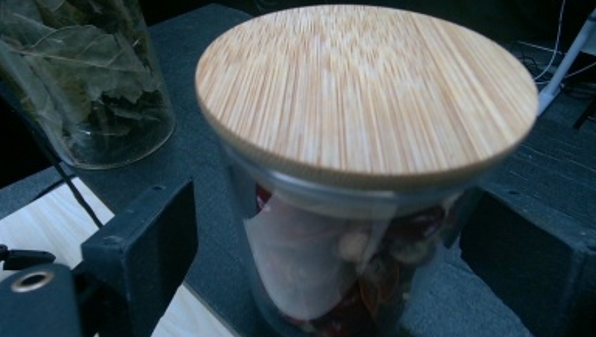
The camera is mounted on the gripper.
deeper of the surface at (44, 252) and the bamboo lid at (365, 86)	surface at (44, 252)
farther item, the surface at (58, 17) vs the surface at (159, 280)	surface at (58, 17)
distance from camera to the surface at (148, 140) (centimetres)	17.8
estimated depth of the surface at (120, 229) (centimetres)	6.7
